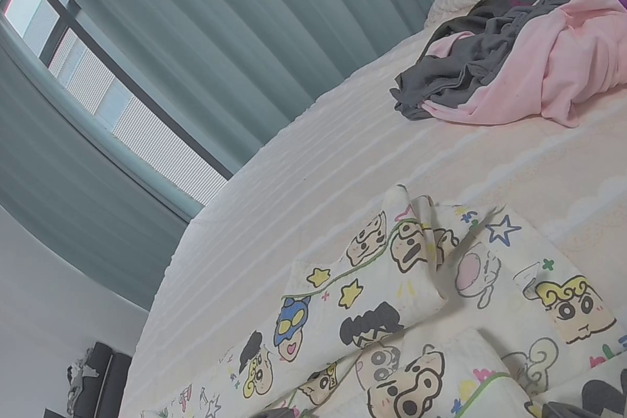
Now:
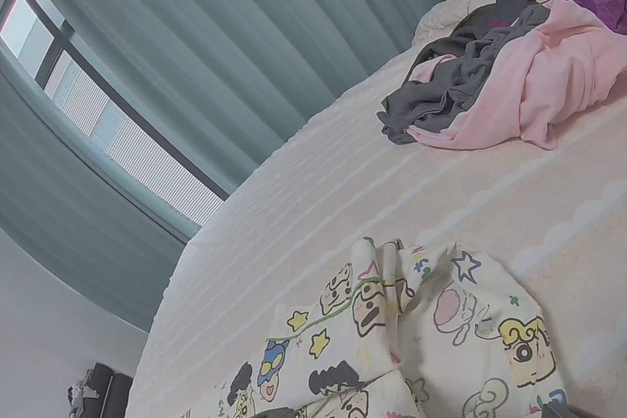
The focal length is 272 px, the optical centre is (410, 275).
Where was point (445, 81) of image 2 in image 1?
[464, 57]
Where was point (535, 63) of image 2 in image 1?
[558, 41]
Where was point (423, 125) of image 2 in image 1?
[439, 100]
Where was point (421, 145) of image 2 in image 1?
[437, 120]
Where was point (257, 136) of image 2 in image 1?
[263, 116]
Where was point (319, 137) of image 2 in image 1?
[328, 115]
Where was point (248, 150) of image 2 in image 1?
[254, 130]
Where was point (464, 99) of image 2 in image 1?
[484, 74]
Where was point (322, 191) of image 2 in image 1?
[332, 166]
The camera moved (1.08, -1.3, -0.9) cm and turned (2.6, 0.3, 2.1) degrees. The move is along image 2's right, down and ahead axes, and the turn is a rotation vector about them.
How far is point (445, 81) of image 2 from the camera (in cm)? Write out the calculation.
In image 1: (464, 57)
Lens distortion: too large to triangulate
Depth ≈ 28.9 cm
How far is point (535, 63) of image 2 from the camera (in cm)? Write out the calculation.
In image 1: (558, 41)
Lens distortion: too large to triangulate
Depth ≈ 19.8 cm
